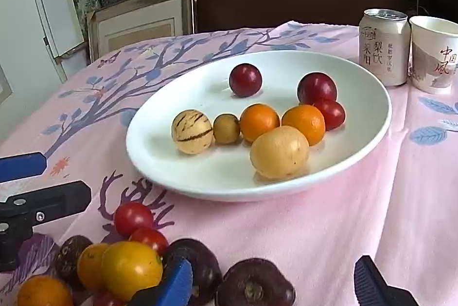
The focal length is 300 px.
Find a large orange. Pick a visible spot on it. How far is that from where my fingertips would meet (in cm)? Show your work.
Where the fingertips would meet: at (276, 267), depth ≈ 12.9 cm
Large orange: at (257, 119), depth ≈ 25.1 cm
Ahead = object depth - fingertip depth = 25.1 - 12.9 = 12.2 cm
Right of the fingertips ≈ -1.5 cm
Down from the fingertips ≈ -9.2 cm
Straight-line distance = √(ahead² + right² + down²) = √(12.2² + (-1.5)² + (-9.2)²) = 15.4 cm
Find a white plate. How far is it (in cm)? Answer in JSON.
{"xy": [222, 172], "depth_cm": 25.1}
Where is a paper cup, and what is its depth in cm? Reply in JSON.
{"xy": [438, 40], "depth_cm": 26.6}
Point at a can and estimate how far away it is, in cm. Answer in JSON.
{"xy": [384, 29], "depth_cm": 29.1}
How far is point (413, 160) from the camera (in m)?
0.240
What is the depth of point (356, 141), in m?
0.249
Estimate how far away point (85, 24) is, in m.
1.197
